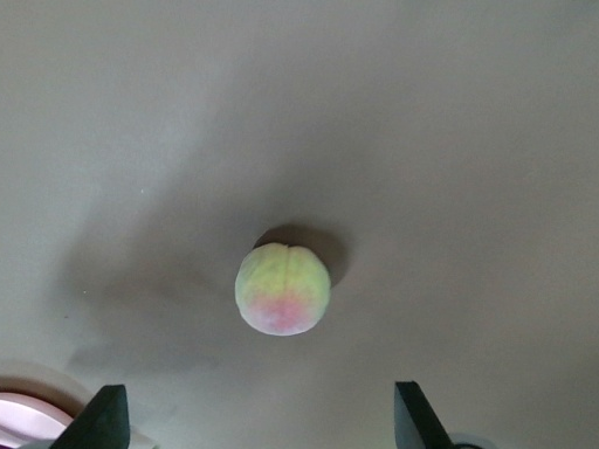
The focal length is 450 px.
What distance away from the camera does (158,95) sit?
0.34 meters

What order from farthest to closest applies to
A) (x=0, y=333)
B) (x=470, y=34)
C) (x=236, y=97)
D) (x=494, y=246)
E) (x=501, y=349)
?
(x=0, y=333) > (x=501, y=349) > (x=494, y=246) > (x=236, y=97) > (x=470, y=34)

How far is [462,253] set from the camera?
1.272ft

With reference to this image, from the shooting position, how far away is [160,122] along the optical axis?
351 mm

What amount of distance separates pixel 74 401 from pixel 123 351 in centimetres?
11.1

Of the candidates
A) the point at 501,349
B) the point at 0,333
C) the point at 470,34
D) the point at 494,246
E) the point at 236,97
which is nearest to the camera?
the point at 470,34

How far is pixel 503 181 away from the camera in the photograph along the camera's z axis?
353mm

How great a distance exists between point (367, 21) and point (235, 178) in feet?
0.51

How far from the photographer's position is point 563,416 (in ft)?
1.53

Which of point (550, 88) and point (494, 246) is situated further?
point (494, 246)

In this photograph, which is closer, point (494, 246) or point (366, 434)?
point (494, 246)

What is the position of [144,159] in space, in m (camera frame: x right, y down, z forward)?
(-0.127, -0.053, 0.367)

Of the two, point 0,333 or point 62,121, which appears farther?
point 0,333

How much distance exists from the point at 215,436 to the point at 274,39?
0.43 m

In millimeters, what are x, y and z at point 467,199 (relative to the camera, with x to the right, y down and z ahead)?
(134, -20, 363)

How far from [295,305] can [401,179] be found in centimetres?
13.1

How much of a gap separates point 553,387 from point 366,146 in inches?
12.37

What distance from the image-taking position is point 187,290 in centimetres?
42.1

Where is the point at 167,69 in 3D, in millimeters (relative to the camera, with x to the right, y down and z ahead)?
(-97, -114, 331)

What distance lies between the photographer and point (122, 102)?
34.6 cm

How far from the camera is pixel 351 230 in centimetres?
38.7

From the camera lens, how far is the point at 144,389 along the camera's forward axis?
1.592ft

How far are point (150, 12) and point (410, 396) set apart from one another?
11.85 inches
